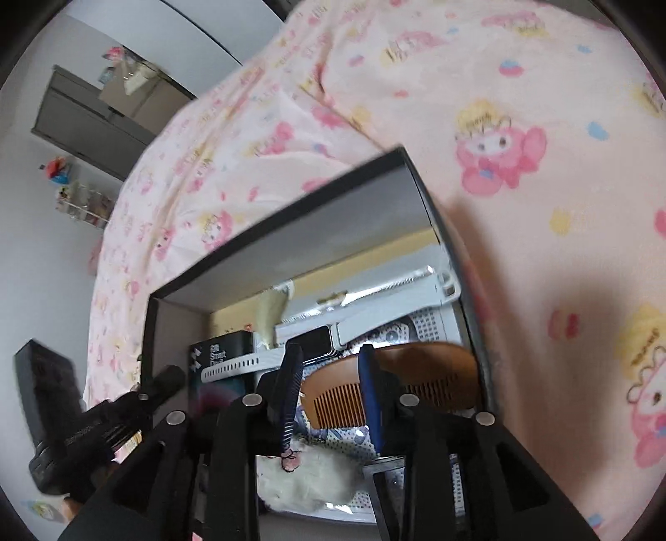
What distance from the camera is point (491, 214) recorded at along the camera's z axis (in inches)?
6.19

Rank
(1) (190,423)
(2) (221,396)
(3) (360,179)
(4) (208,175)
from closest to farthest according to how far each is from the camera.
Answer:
(1) (190,423) → (3) (360,179) → (2) (221,396) → (4) (208,175)

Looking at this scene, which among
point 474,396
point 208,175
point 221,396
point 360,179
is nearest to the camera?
point 474,396

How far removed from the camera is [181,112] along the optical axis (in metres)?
0.671

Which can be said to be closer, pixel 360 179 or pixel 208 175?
pixel 360 179

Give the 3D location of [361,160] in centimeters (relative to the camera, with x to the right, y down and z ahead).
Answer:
(3.0, -12.5, 23.6)

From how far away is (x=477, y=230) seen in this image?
16.2 cm

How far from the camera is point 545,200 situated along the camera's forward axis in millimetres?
125

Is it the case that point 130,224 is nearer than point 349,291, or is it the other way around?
point 349,291

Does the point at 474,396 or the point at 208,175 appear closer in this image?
the point at 474,396

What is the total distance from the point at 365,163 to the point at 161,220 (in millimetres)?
551

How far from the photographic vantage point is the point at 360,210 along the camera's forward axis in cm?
15.7

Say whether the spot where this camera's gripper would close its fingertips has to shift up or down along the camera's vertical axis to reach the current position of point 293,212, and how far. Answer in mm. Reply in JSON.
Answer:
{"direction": "up", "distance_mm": 82}

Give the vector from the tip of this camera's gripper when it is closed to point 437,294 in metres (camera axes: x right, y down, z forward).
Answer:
(0.061, -0.031, 0.013)

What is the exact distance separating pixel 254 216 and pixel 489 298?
0.274m

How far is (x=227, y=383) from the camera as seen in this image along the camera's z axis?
0.211 meters

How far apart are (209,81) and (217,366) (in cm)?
180.7

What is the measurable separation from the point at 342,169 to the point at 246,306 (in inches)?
6.82

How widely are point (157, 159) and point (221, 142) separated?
0.453 meters

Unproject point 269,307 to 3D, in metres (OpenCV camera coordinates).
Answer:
(-0.054, 0.019, 0.218)

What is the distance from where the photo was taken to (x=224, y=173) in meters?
0.396

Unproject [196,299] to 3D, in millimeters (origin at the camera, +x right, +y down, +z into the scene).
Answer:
(-140, 15, 242)

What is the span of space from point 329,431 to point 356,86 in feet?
1.244

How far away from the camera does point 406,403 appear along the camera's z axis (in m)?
0.075

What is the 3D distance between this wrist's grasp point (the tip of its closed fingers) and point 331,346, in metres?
0.038

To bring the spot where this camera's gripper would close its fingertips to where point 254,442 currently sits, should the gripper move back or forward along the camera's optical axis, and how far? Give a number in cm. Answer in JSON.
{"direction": "back", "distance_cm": 6.4}

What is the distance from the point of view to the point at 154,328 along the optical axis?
0.736 feet
